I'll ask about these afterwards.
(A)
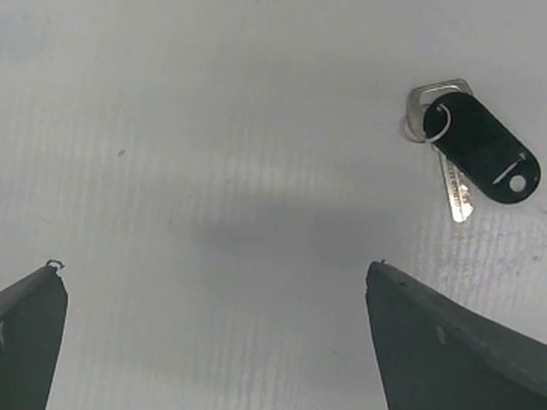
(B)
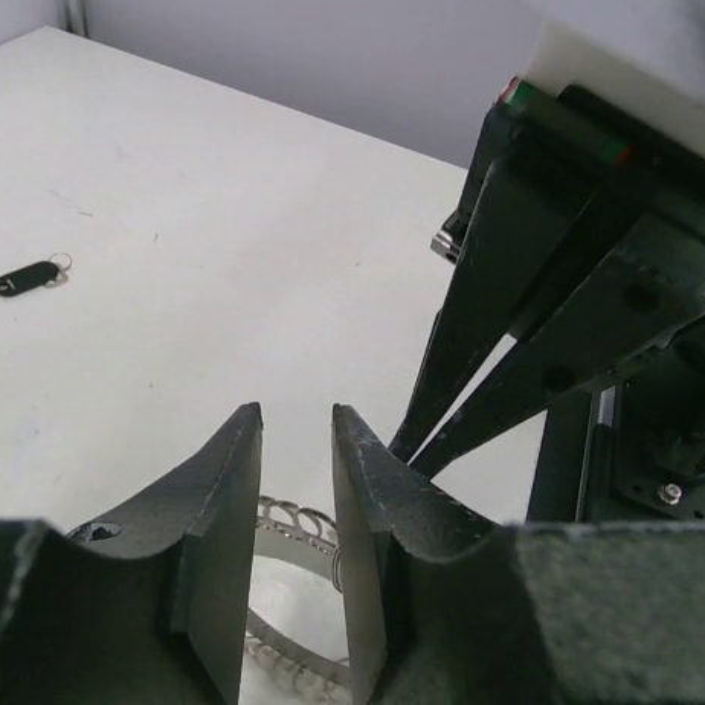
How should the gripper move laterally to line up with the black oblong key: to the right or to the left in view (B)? Left
